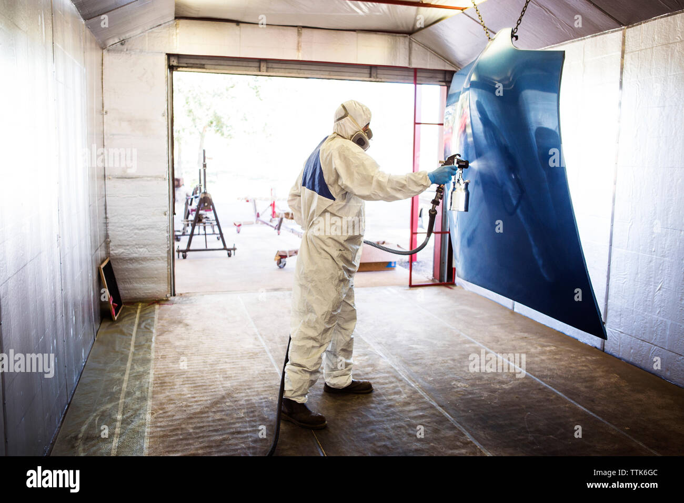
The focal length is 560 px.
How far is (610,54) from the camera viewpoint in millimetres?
3963

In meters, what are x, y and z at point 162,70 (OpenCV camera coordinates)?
(-1.67, -1.69, 5.25)

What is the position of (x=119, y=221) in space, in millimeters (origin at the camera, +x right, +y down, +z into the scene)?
(-2096, -285, 5285)

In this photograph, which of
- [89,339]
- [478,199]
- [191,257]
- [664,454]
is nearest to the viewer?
[664,454]

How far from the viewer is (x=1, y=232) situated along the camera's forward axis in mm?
1964

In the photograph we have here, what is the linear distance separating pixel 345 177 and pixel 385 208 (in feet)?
36.9

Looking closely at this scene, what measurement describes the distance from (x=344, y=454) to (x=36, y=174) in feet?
6.22

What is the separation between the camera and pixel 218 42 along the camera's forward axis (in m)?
5.34

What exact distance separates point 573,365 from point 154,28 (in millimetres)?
4546

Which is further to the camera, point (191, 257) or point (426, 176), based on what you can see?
point (191, 257)

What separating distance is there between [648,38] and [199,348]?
3713mm

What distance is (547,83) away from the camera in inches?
105

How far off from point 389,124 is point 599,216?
10.8 metres

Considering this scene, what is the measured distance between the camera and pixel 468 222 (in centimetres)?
346

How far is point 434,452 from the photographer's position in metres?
2.67

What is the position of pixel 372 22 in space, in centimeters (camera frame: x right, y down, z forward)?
(30, -224, 550)

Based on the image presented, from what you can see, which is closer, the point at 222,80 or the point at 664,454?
the point at 664,454

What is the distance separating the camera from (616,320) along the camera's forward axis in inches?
158

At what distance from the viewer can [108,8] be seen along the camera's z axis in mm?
3990

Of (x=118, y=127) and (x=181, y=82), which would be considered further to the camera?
(x=181, y=82)

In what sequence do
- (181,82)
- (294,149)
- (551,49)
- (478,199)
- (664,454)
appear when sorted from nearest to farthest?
1. (664,454)
2. (478,199)
3. (551,49)
4. (181,82)
5. (294,149)

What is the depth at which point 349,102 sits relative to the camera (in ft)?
9.86

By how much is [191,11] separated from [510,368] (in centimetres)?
409
